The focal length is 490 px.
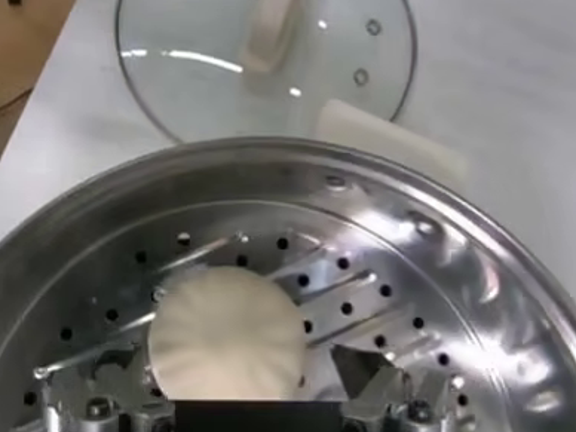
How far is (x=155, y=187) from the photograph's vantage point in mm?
203

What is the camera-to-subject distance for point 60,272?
0.220 metres

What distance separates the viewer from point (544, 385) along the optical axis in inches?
8.91

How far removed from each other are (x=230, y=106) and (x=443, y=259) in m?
0.266

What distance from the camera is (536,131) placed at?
50.6cm

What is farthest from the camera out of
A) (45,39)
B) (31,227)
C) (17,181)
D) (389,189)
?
(45,39)

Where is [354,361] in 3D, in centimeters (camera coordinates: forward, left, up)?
(20.6, -2.7, -6.1)

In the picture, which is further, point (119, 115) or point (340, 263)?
point (119, 115)

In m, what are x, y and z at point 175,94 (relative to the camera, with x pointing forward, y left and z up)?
(0.434, 0.102, 0.110)

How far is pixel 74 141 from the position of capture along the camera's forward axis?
0.405 m

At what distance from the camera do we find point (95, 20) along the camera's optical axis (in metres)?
0.440

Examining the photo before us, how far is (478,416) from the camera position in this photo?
261 mm

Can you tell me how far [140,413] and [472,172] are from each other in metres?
0.412

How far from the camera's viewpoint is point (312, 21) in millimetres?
481

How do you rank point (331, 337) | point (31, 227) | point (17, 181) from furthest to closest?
1. point (17, 181)
2. point (331, 337)
3. point (31, 227)

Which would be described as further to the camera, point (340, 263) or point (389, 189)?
point (340, 263)

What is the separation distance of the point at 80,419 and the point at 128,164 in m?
0.098

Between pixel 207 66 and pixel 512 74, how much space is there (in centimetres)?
30.0

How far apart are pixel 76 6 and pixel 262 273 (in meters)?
0.343

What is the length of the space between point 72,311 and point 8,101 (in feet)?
3.749

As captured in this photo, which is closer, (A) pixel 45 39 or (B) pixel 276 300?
(B) pixel 276 300

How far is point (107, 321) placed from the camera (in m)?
0.239

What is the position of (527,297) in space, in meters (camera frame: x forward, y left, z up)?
(0.215, -0.098, -0.034)
